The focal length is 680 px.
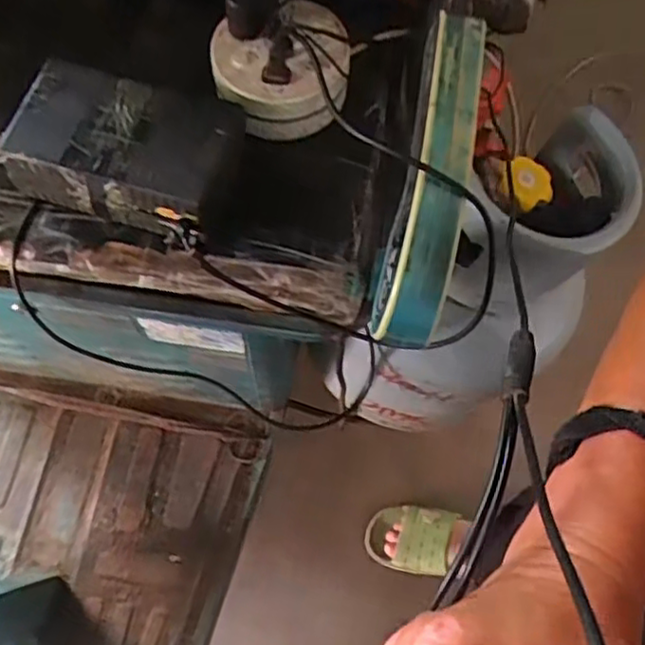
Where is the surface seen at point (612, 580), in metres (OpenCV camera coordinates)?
(0.101, 0.090, 0.238)

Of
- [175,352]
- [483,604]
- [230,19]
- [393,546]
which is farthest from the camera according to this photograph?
[393,546]

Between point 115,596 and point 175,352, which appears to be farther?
point 115,596

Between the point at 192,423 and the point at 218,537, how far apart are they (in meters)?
0.15

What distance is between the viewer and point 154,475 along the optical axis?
2.935 feet

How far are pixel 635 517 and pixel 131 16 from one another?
718 mm

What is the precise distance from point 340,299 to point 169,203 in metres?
0.17

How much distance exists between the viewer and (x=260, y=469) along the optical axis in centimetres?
90.7

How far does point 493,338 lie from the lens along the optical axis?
71.0cm

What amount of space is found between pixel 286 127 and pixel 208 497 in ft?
1.64

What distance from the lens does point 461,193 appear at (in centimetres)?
48.7

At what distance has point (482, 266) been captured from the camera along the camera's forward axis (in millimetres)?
629

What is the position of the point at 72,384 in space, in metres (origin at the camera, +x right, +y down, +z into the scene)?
(-0.342, 0.085, 0.917)

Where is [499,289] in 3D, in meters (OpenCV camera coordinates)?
(0.171, -0.032, 0.656)

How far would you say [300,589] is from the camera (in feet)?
3.46

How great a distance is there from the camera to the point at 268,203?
0.69m

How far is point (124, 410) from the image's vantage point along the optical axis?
920 millimetres

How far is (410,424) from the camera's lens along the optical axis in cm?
86.6

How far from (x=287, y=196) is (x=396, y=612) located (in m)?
0.69

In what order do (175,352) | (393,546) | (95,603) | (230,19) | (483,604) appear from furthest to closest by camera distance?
1. (393,546)
2. (95,603)
3. (175,352)
4. (230,19)
5. (483,604)

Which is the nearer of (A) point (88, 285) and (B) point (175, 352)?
(A) point (88, 285)

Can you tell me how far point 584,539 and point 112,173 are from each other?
0.46 metres

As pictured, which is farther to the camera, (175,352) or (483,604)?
(175,352)
